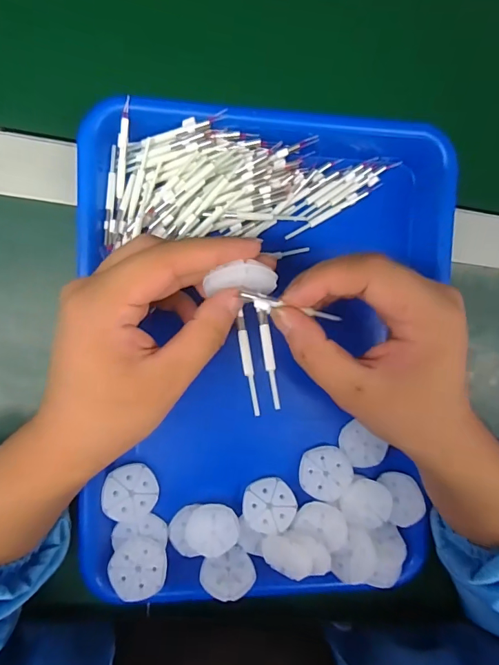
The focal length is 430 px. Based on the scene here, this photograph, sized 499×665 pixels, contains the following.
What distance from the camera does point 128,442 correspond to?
9.03 inches

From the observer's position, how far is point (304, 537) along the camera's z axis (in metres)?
0.301

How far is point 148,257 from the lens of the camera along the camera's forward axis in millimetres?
203

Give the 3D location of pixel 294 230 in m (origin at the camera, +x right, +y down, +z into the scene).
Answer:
(0.032, -0.073, 0.309)

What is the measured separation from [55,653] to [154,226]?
0.283 metres

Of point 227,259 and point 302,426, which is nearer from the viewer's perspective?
point 227,259

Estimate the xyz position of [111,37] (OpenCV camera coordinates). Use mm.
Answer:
(-207, -443, 649)

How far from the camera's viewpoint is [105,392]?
0.676 ft

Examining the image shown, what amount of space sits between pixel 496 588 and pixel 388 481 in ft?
0.293

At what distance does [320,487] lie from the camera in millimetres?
319

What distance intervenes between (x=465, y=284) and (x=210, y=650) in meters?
0.322

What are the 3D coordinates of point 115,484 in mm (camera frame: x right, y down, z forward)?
(-92, 105, 298)

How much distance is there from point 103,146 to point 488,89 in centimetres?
85.2

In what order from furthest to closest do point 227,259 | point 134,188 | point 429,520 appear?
point 429,520 → point 134,188 → point 227,259

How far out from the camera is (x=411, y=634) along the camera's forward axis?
33.1 centimetres

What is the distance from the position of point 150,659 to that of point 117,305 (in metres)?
0.243

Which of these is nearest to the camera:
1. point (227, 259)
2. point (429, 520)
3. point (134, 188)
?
point (227, 259)

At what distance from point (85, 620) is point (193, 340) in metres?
0.244

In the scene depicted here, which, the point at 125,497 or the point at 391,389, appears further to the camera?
the point at 125,497

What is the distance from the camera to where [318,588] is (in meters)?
0.309

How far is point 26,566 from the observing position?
26.0cm

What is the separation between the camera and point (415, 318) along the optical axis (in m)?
0.210

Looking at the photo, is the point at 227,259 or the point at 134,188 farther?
the point at 134,188
